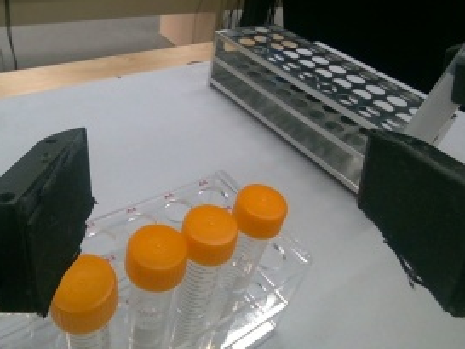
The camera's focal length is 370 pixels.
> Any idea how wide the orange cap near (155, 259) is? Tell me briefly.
Best guess: 20 millimeters.
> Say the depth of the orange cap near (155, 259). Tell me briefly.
Depth: 120 millimeters.
